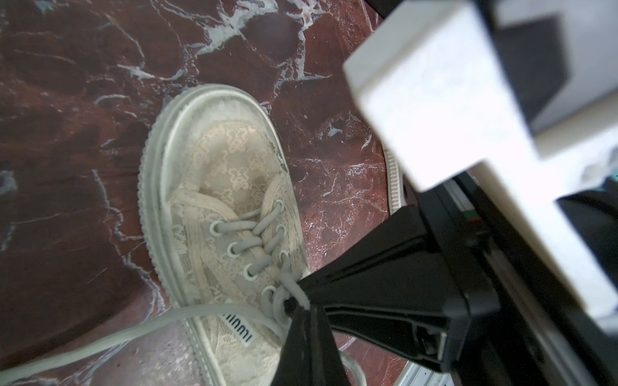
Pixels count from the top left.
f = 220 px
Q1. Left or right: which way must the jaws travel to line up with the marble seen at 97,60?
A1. left

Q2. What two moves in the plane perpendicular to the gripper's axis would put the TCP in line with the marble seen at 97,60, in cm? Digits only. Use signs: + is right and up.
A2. (-13.5, 9.6)

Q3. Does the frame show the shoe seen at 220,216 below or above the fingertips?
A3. above

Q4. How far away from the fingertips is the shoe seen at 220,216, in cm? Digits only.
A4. 7.1

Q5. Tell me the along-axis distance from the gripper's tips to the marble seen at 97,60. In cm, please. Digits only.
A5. 9.7

